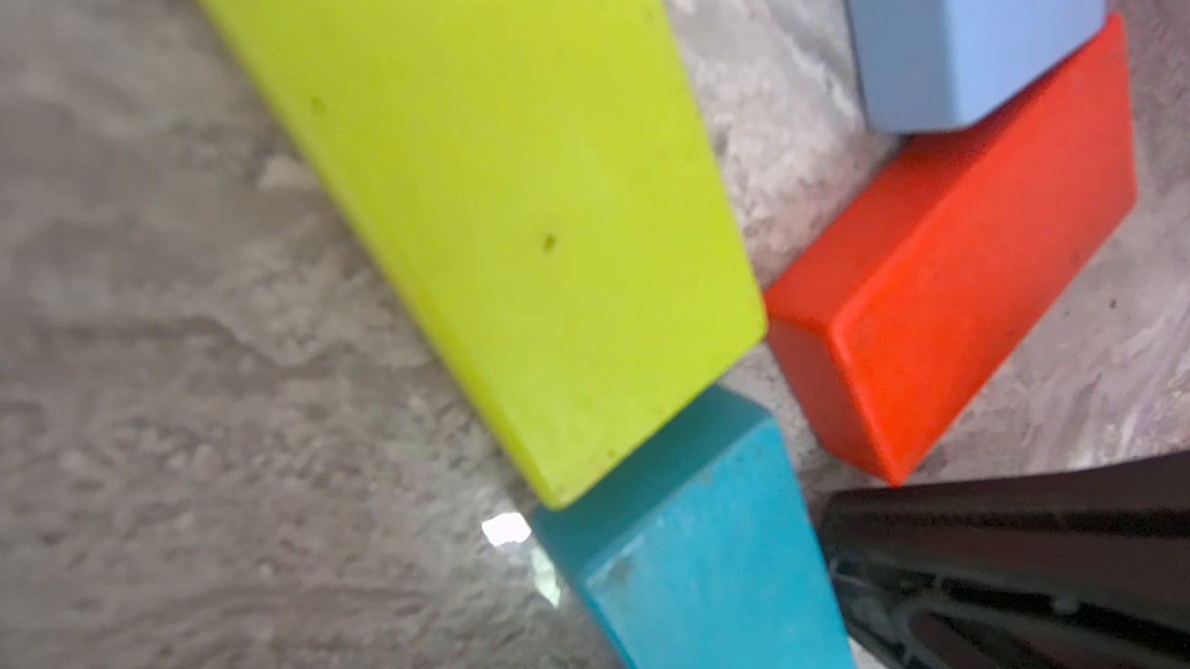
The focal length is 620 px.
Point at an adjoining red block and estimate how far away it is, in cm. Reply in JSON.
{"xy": [932, 275], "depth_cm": 7.7}
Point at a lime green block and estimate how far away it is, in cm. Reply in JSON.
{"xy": [438, 13], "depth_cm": 4.4}
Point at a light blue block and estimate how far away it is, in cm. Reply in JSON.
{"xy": [687, 550], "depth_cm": 7.0}
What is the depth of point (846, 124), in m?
0.08
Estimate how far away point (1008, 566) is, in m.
0.08
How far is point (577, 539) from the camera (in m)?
0.07
